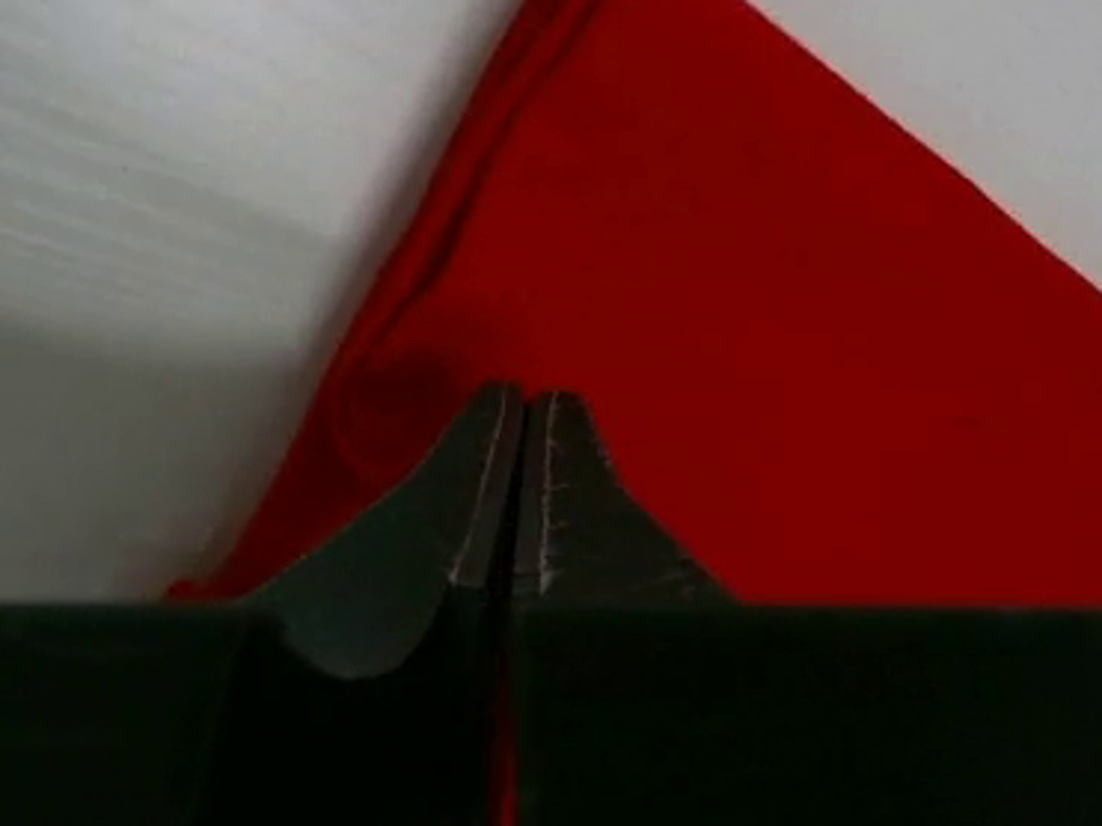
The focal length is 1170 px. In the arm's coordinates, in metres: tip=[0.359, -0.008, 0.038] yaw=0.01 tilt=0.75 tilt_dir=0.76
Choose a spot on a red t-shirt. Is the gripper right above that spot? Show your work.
Red t-shirt: pixel (833, 304)
Where the gripper would land: (457, 360)
Error right in the image ≈ 0.076 m
Error up in the image ≈ -0.011 m (measured in the arm's xy plane; from this camera angle, the point appears above the landing spot)
Image right, in the arm's axes = (cos(yaw), sin(yaw)) = (cos(0.01), sin(0.01)) = (1.000, 0.010)
Image up, in the arm's axes = (-sin(yaw), cos(yaw)) = (-0.010, 1.000)
Move = error right × image right + error up × image up = 0.076 × (1.000, 0.010) + (-0.011) × (-0.010, 1.000) = (0.076, -0.010) m
New position = tip + move = (0.359, -0.008) + (0.076, -0.010) = (0.435, -0.018) m
Length of the move = √(0.076² + (-0.010)²) = 0.077 m
Lined up (within 0.02 m)? 0.077 ≥ 0.02, so no
